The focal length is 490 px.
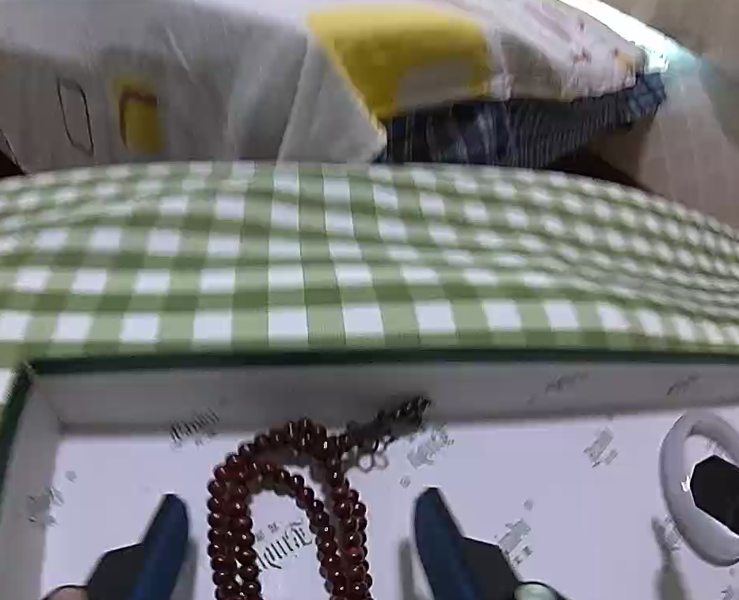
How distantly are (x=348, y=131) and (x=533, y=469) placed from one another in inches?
9.71

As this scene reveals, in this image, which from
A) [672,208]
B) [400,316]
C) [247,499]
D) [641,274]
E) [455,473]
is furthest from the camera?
[672,208]

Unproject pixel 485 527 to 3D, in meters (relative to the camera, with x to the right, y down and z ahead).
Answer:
(0.038, 0.069, 0.137)

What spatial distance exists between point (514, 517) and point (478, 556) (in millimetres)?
64

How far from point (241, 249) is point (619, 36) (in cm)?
136.5

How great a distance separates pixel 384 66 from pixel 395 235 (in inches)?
6.50

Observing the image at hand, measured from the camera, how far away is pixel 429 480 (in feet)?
0.476

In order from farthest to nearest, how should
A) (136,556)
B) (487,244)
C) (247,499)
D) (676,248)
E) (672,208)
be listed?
(672,208)
(676,248)
(487,244)
(247,499)
(136,556)

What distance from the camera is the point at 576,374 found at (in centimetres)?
15.9

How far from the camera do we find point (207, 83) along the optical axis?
35.7 centimetres

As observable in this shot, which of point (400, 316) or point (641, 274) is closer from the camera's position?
point (400, 316)

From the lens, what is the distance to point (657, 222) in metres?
0.350

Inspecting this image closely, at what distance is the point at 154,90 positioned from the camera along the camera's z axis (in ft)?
1.311

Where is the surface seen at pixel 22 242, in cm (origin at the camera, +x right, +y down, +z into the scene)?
(-16.7, -3.6, 19.4)

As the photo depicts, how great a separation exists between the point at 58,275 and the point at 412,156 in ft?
1.094

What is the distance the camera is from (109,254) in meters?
0.200

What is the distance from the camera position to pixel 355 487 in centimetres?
13.9

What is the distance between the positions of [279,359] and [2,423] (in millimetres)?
80

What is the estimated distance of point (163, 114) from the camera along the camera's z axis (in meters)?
0.412

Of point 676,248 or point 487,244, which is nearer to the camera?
point 487,244

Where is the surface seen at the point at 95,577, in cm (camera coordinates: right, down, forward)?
(-5.1, 5.1, 7.0)

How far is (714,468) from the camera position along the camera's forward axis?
0.401 feet

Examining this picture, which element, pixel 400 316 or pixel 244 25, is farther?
pixel 244 25
